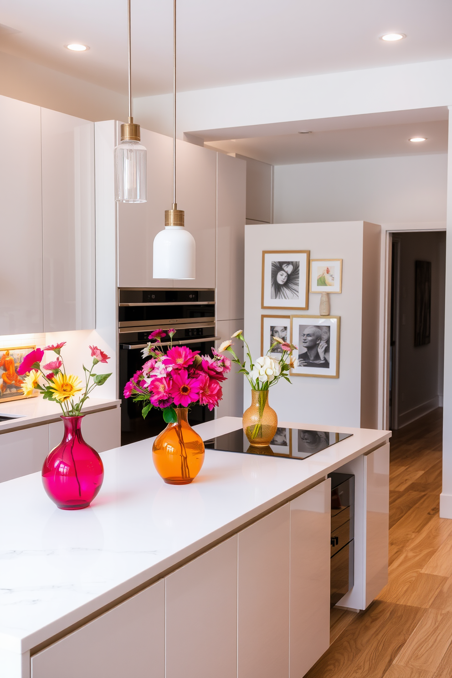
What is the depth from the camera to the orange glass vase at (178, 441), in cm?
210.0
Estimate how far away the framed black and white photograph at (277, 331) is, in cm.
536.3
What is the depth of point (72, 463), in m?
1.797
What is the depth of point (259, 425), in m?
2.664
